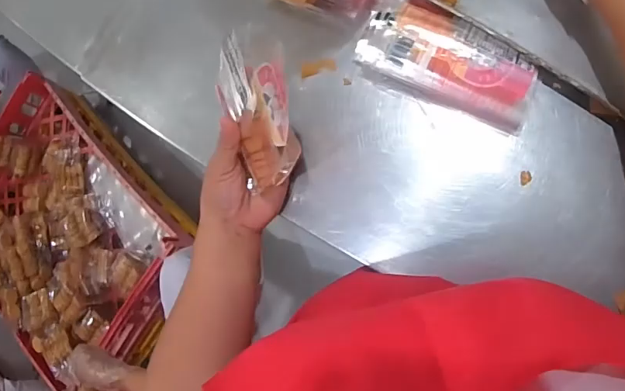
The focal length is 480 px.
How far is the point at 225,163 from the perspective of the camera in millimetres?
390

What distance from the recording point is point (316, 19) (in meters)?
0.461

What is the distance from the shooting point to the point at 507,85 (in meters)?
0.381

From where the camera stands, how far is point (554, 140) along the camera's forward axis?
0.388 meters

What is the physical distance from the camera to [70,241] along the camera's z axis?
113.4cm

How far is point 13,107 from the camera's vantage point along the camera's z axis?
1.216 m

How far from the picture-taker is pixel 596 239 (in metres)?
0.372

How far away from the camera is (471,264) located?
15.69 inches
